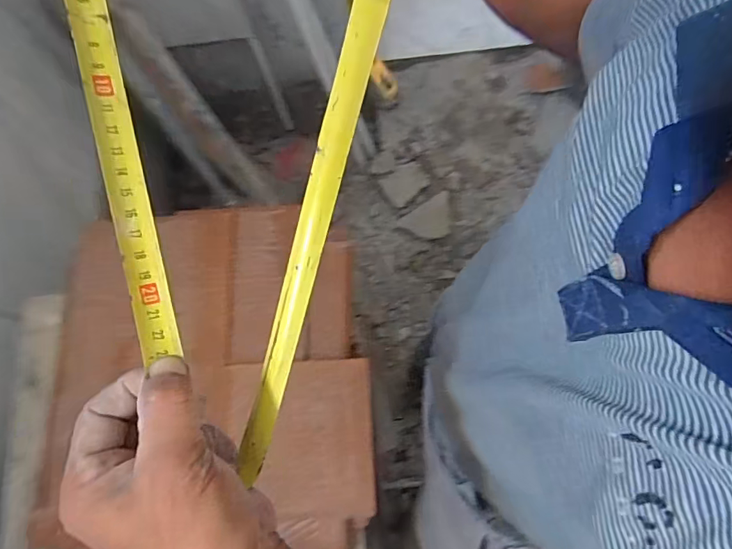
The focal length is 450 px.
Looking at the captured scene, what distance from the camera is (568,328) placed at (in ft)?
0.765

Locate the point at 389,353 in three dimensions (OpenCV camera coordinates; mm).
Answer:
(75, 249, 1406)

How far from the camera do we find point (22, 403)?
63.6 cm

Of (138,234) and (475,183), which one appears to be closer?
(138,234)

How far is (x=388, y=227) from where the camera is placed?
1.519 metres

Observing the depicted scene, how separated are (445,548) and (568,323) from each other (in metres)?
0.472

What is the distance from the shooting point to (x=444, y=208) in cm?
150.9

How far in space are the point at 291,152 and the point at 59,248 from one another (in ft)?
2.574

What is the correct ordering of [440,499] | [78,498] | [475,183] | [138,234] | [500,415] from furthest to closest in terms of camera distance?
[475,183] → [440,499] → [500,415] → [138,234] → [78,498]

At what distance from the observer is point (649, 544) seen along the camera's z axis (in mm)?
177

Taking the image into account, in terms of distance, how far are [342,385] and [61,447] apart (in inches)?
14.64

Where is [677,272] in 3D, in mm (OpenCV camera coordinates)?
(126, -1, 176)

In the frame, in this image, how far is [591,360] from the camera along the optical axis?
8.38 inches

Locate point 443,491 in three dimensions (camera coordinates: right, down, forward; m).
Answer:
(0.099, 0.274, 0.559)

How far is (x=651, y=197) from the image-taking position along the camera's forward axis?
17.1 centimetres

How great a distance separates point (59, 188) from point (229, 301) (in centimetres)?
72.1

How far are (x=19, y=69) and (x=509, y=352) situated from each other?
3.504ft

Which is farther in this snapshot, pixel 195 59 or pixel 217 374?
pixel 195 59

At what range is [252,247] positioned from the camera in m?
0.633

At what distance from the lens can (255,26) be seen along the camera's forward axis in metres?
1.306

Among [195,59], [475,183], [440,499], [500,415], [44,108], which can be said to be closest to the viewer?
[500,415]

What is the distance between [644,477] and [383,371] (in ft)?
4.054
